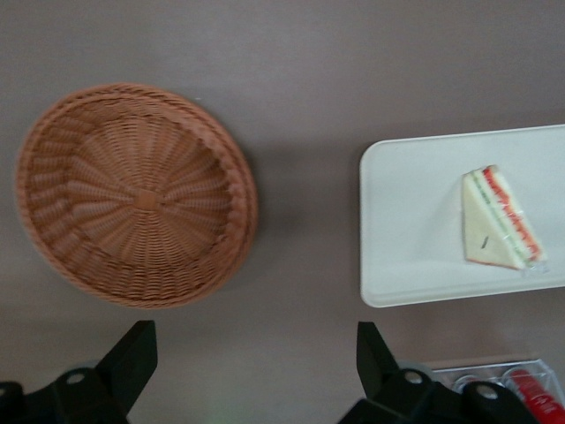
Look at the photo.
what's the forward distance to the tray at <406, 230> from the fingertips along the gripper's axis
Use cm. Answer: about 35.1cm
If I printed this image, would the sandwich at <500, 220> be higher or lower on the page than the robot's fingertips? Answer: higher
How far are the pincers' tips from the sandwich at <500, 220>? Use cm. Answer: about 41.7cm
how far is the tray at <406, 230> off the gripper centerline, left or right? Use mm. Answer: right 197mm
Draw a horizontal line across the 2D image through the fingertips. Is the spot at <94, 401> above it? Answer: no
